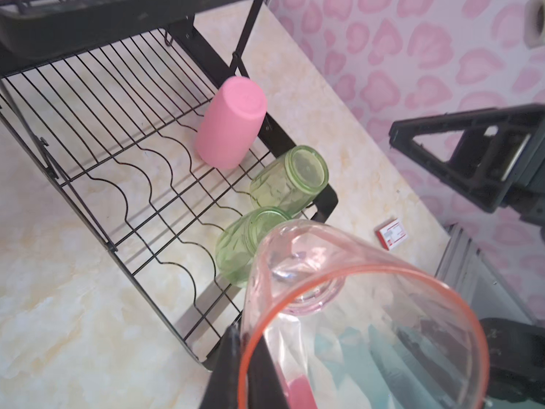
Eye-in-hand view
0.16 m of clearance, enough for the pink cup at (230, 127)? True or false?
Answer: True.
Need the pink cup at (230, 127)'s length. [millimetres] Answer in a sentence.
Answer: Physically, the pink cup at (230, 127) is about 118 mm in length.
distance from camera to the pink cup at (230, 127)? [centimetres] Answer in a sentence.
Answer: In this image, the depth of the pink cup at (230, 127) is roughly 29.5 cm.
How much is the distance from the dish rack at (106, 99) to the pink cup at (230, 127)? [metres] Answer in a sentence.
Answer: Taking depth into account, the dish rack at (106, 99) and the pink cup at (230, 127) are 0.199 m apart.
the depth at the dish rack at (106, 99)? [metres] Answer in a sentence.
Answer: The z-distance from the camera to the dish rack at (106, 99) is 0.355 m.
